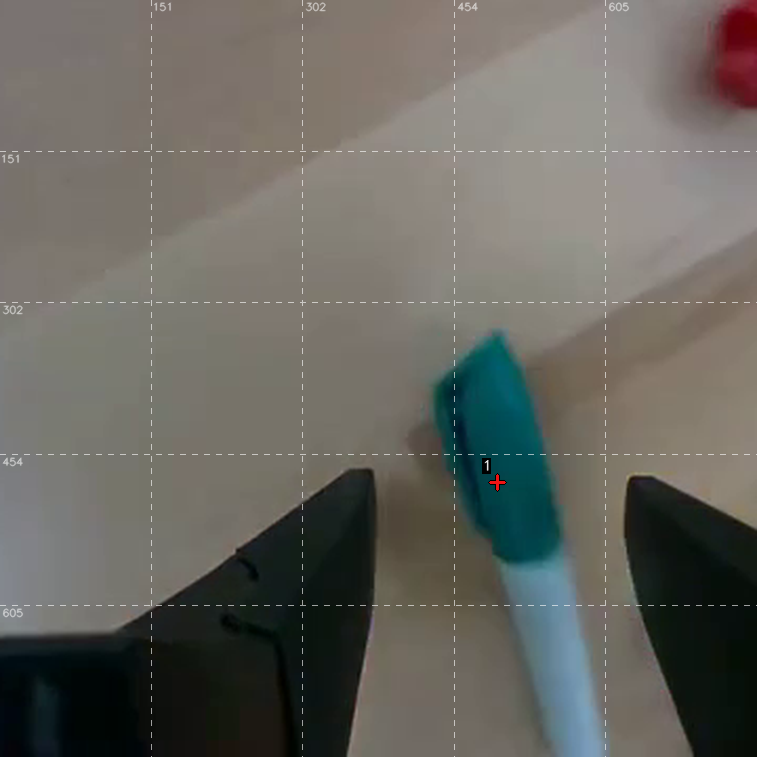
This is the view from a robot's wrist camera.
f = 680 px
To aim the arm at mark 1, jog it 0.002 meters to the left and 0.005 meters up.
